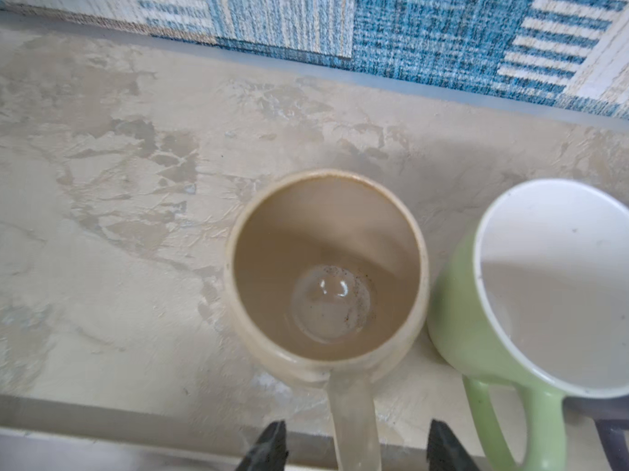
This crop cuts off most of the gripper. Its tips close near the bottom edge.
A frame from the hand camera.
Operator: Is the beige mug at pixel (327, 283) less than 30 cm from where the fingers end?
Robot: Yes.
